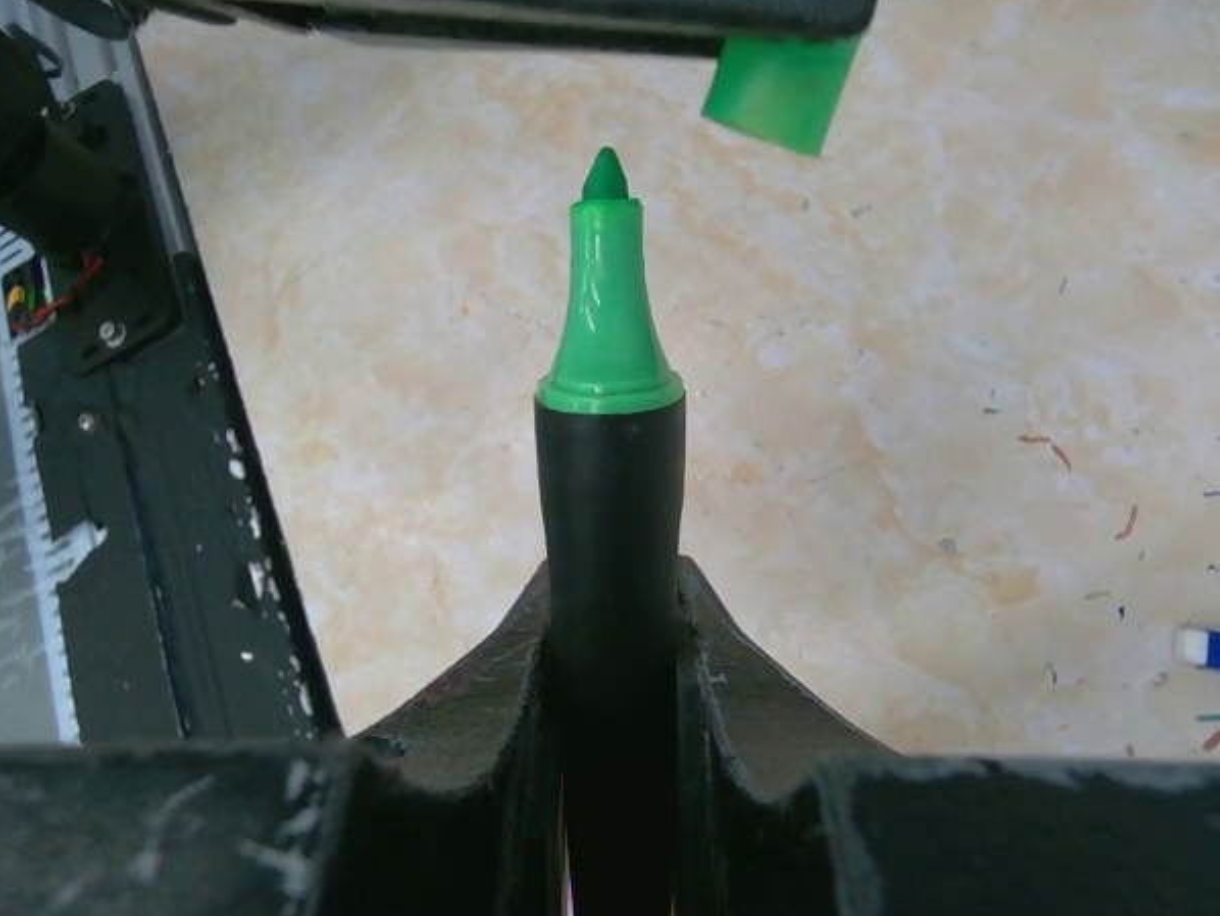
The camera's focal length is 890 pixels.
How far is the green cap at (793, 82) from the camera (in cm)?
10.6
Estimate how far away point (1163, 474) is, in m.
0.329
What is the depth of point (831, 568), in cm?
35.1
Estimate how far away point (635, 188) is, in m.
0.430
